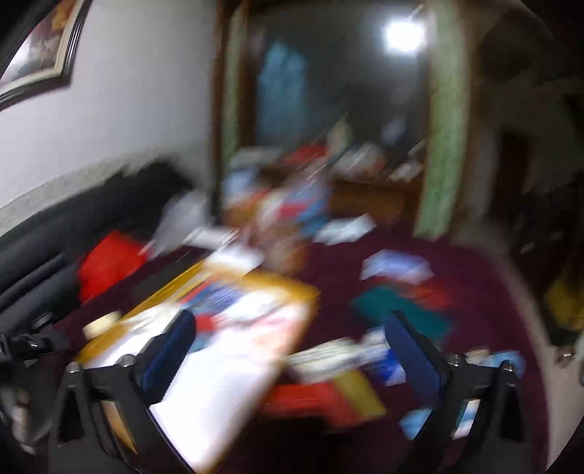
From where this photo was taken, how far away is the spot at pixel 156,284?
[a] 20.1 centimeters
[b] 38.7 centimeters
[b] 38.7 centimeters
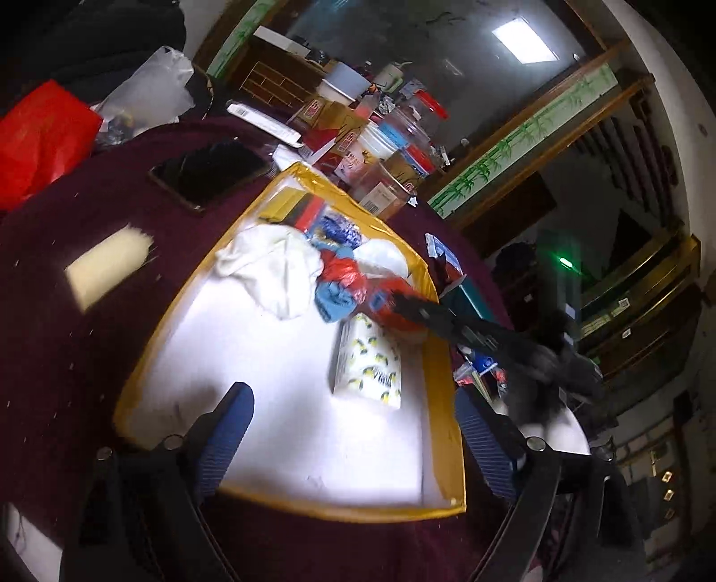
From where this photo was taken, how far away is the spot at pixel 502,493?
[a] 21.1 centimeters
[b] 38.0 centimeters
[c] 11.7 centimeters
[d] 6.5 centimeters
[d] 6.5 centimeters
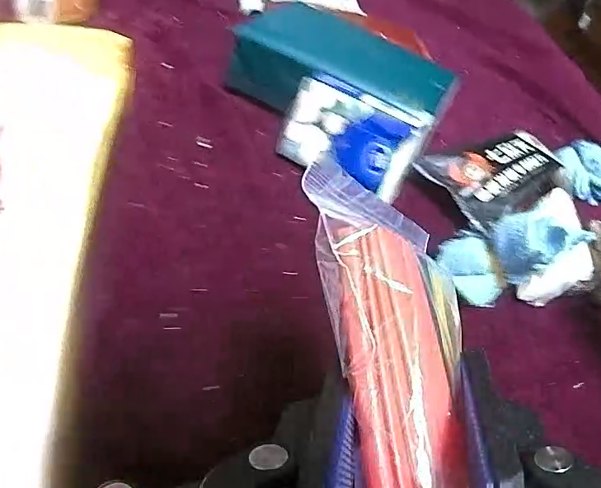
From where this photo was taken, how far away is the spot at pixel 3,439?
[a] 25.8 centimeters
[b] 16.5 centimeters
[b] 16.5 centimeters
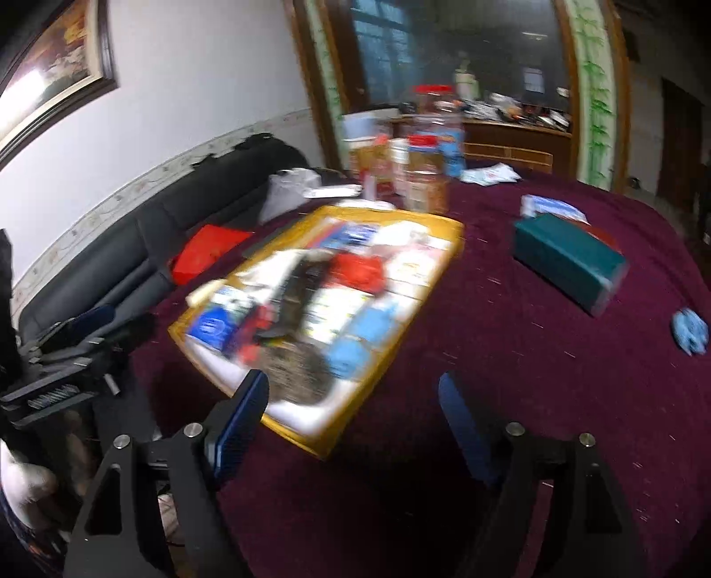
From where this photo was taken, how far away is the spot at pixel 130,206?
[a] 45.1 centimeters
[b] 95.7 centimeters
[b] 95.7 centimeters
